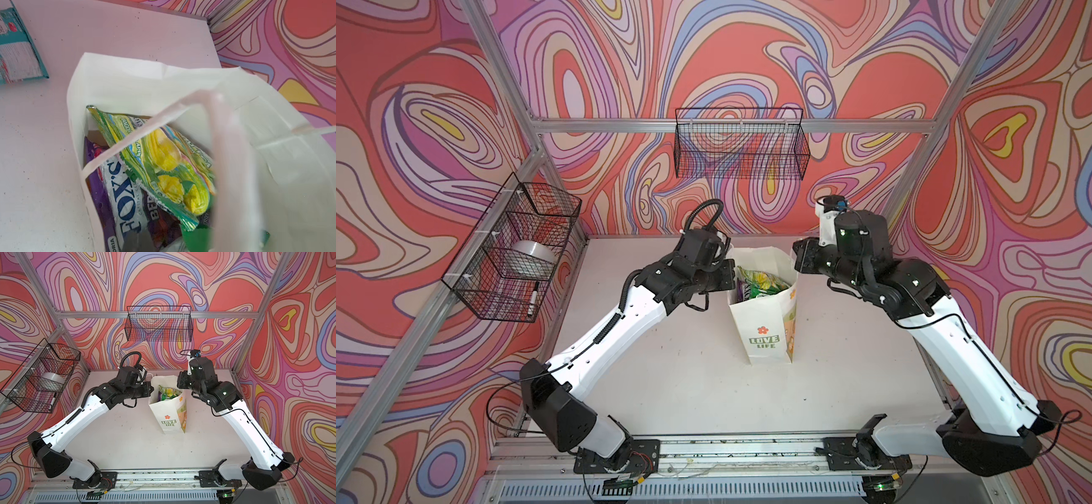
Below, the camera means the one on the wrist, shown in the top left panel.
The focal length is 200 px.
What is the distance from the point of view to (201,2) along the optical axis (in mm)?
691

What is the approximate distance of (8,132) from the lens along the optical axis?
11.35 inches

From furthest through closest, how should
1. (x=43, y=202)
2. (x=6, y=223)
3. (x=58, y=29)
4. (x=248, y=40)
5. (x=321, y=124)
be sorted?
(x=248, y=40) → (x=321, y=124) → (x=58, y=29) → (x=43, y=202) → (x=6, y=223)

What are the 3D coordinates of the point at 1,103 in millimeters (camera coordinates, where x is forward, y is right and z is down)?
(292, -271, -35)

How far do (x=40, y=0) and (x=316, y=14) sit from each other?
2.134ft

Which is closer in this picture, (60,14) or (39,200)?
(39,200)

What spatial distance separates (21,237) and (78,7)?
435 mm

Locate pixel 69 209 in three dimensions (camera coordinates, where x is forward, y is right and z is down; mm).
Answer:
(316, -166, 131)

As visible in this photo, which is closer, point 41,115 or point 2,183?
point 2,183

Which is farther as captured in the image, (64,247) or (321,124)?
(321,124)

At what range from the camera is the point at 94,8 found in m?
0.460

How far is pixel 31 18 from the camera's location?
0.360m

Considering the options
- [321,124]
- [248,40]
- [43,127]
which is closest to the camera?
[43,127]

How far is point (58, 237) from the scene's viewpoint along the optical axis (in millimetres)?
296

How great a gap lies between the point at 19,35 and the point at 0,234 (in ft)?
0.972

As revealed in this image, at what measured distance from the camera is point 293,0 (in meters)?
0.615

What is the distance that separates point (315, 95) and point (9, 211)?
2.345 feet

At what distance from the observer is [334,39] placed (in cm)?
56.1

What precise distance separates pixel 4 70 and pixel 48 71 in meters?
0.082

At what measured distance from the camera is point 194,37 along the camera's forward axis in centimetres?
66.8

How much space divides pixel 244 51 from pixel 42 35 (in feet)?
2.003

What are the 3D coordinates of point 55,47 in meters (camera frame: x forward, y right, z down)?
(0.375, -0.223, -0.146)

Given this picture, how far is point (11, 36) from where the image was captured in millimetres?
302
